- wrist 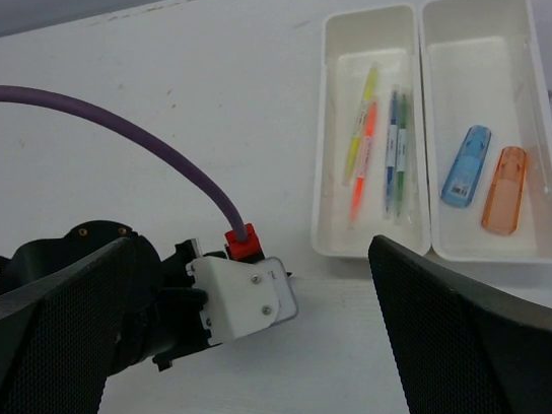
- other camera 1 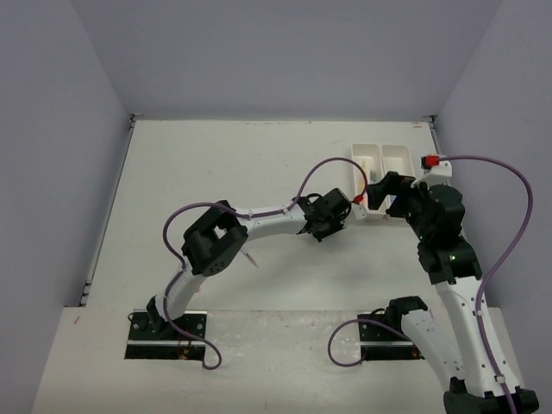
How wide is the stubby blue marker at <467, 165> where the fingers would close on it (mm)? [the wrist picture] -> 26mm
